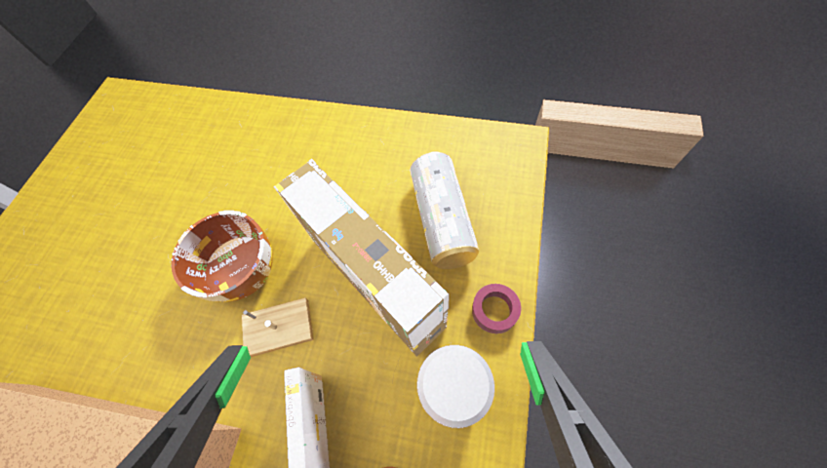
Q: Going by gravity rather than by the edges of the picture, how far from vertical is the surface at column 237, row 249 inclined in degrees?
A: about 90°
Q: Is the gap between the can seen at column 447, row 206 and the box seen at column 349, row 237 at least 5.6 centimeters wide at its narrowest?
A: no
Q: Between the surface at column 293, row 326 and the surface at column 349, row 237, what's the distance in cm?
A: about 15.0 centimeters
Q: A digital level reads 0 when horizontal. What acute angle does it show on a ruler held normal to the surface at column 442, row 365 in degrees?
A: about 90°
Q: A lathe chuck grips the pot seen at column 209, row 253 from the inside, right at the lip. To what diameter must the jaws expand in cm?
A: about 9.4 centimeters
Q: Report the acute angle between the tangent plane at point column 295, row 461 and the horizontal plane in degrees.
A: about 0°
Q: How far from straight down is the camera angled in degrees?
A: about 26°
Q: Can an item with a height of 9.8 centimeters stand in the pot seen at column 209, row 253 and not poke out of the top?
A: no
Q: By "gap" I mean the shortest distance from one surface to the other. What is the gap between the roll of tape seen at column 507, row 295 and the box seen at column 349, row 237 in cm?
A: about 3.1 centimeters
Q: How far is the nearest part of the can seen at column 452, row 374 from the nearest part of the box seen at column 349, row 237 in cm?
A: about 2.4 centimeters
